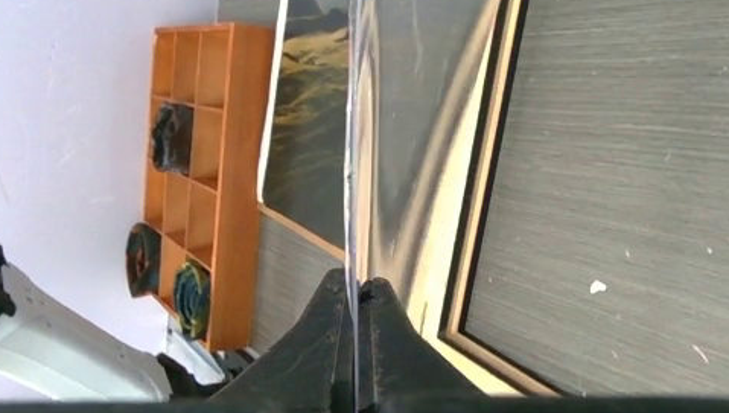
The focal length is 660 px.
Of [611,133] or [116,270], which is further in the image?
[116,270]

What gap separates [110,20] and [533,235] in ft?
2.113

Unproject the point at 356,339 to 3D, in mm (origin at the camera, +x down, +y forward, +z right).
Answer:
(20, 101, -1)

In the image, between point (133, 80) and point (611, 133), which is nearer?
point (611, 133)

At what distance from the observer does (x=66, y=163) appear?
2.719 ft

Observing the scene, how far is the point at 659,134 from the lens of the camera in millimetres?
335

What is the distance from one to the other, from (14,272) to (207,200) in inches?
10.28

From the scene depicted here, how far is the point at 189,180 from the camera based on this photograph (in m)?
0.747

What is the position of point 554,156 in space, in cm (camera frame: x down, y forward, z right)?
(-3.0, 38.9, 11.3)

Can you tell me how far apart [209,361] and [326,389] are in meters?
0.716

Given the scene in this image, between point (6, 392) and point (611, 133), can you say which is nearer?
point (611, 133)

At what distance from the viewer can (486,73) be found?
42.4 centimetres

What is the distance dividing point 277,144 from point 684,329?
44.6 centimetres

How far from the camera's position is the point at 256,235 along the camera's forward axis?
70.3cm

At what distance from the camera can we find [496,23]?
419 mm

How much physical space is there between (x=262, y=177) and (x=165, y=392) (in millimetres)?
236

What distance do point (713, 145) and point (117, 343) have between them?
1.504ft

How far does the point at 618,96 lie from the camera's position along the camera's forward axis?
354 millimetres

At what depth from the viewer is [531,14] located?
0.403m

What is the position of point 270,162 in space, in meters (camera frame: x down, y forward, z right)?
(-0.046, 0.687, -0.098)

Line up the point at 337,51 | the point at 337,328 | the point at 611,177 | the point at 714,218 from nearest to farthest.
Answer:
1. the point at 337,328
2. the point at 714,218
3. the point at 611,177
4. the point at 337,51

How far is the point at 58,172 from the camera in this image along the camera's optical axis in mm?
826

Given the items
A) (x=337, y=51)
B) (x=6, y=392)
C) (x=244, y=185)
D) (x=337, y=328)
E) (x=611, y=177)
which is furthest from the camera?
(x=6, y=392)
